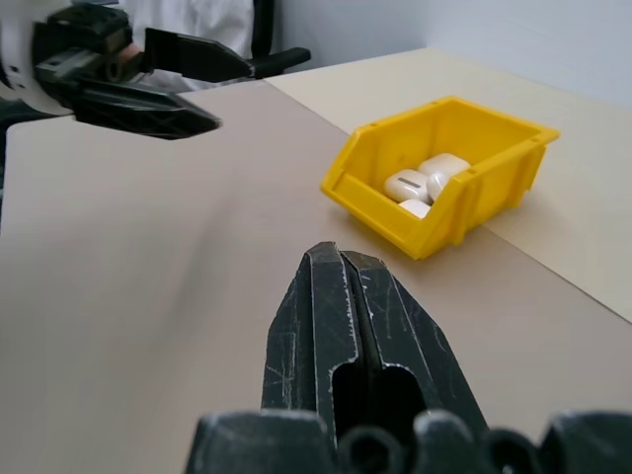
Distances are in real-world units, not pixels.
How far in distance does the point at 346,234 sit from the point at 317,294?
0.282 metres

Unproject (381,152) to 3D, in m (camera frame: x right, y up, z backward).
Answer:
(0.068, 0.082, -0.378)

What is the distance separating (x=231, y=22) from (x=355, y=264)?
1.121m

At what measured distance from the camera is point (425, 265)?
317mm

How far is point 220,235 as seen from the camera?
352 mm

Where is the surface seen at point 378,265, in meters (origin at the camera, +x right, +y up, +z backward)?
(0.013, -0.006, -0.078)

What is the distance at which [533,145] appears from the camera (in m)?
0.330

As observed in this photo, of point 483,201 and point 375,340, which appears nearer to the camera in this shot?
point 375,340

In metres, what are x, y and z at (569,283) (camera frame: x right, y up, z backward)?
(0.201, -0.036, -0.303)

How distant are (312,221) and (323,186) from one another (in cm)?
3.4

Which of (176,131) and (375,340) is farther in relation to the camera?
(176,131)

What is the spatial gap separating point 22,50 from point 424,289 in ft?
0.957

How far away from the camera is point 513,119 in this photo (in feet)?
1.227

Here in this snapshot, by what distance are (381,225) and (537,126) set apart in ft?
0.602

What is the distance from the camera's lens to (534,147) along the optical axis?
1.085 feet

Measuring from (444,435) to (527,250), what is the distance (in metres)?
0.330

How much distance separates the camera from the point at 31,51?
0.694 feet

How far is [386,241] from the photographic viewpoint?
0.341 meters

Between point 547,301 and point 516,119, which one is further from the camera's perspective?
point 516,119

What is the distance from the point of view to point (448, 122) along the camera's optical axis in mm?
421

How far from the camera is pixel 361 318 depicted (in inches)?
2.60

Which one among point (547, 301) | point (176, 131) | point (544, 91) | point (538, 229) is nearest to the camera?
point (176, 131)

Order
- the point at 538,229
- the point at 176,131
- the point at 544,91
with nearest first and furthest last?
the point at 176,131, the point at 538,229, the point at 544,91
